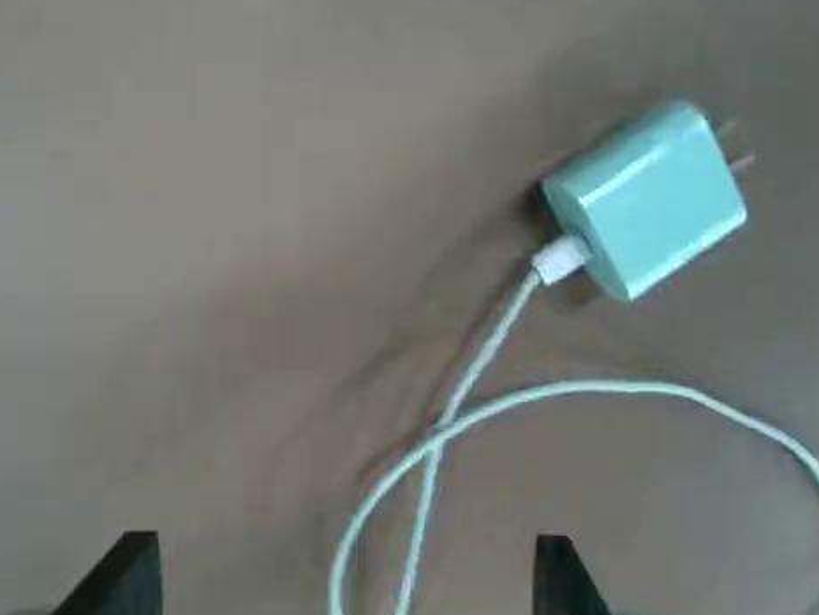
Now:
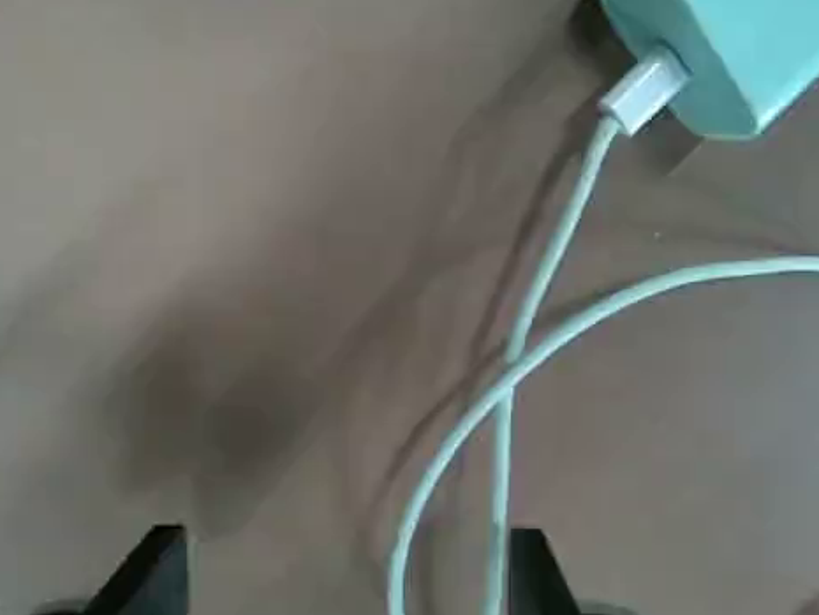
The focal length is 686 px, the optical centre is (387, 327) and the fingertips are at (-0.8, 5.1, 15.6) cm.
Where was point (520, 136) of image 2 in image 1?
[473, 271]
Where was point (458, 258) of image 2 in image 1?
[418, 342]
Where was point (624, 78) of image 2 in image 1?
[547, 247]
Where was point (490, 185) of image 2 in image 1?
[447, 300]
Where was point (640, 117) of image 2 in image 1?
[555, 274]
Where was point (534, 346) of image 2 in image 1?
[464, 415]
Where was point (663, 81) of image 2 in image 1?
[573, 254]
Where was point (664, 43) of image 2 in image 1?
[577, 228]
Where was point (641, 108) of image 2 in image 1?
[556, 269]
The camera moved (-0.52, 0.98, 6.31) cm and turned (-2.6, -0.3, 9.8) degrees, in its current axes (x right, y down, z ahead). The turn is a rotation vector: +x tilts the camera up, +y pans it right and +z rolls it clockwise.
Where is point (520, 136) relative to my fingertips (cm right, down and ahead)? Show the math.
Same point in image 1: (473, 271)
Lens distortion: small
Corrected for the turn = (473, 271) rotated by (2.6, 0.3, -9.8) degrees = (464, 225)
Parallax in y = 225 − 136 = 89 px
Pixels from centre = 225 − 327 = -102 px
Depth = (focal length × move down − pixels from centre × move ahead) / parallax = (686 × 0.98 − (-102) × 6.31) / 89 = (672.28 − (-643.62)) / 89 = 1315.9 / 89 = 14.8 cm
Right of the camera = (x − centre x) × depth / focal length = (520 − 387) × 14.8 / 686 = 2.9 cm
Down from the camera = (y − centre y) × depth / focal length = (136 − 327) × 14.8 / 686 = -4.1 cm
Offset = (right, down, depth) − fingertips = (2.9, -4.1, 14.8) − (-0.8, 5.1, 15.6) = (3.7, -9.2, -0.8) cm
Would closing now pinch that exact spot? no
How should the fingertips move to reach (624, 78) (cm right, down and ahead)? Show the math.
Same point in image 1: (547, 247)
Lens distortion: small
Corrected for the turn = (547, 247) rotated by (2.6, 0.3, -9.8) degrees = (533, 189)
Parallax in y = 189 − 78 = 111 px
Pixels from centre = 189 − 327 = -138 px
Depth = (focal length × move down − pixels from centre × move ahead) / parallax = (686 × 0.98 − (-138) × 6.31) / 111 = (672.28 − (-870.78)) / 111 = 1543.06 / 111 = 13.9 cm
Right of the camera = (x − centre x) × depth / focal length = (624 − 387) × 13.9 / 686 = 4.8 cm
Down from the camera = (y − centre y) × depth / focal length = (78 − 327) × 13.9 / 686 = -5.0 cm
Offset = (right, down, depth) − fingertips = (4.8, -5.0, 13.9) − (-0.8, 5.1, 15.6) = (5.6, -10.1, -1.7) cm
Would closing now pinch that exact spot? no
